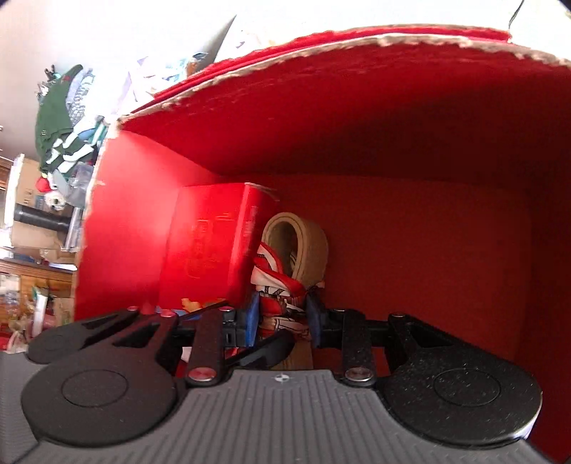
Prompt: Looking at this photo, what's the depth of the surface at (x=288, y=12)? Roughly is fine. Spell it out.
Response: Thirty-one centimetres

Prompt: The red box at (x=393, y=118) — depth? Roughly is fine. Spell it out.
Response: Twelve centimetres

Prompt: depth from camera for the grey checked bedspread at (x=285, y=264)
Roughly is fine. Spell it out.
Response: Grey checked bedspread not found

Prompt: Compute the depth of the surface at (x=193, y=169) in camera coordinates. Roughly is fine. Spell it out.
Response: Twenty-five centimetres

